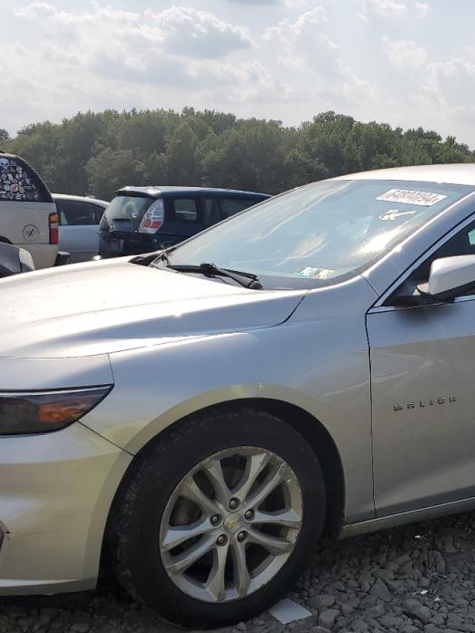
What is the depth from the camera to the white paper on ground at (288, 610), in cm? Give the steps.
Edges: (269, 611), (312, 614)
True size across the view ~ 16.2 cm
Size in the image = sqrt((312 - 269)**2 + (614 - 611)**2) = 43 px
Focal length ~ 970 px
Distance = focal length * true size / size in the image = 970 * 16.2 / 43 = 365.4 cm
